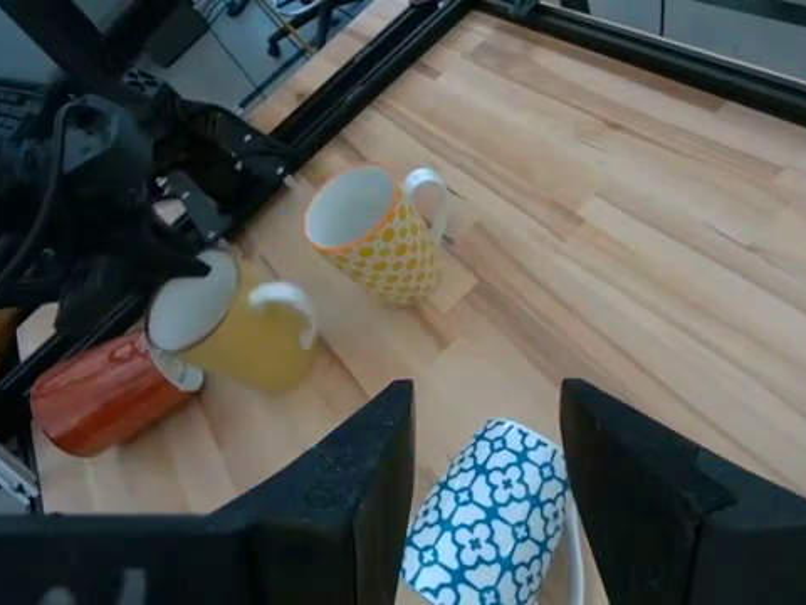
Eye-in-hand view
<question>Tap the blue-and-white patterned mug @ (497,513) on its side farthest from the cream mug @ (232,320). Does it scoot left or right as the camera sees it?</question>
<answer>Left</answer>
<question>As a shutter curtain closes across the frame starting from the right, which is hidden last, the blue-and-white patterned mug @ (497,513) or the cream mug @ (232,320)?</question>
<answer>The cream mug</answer>
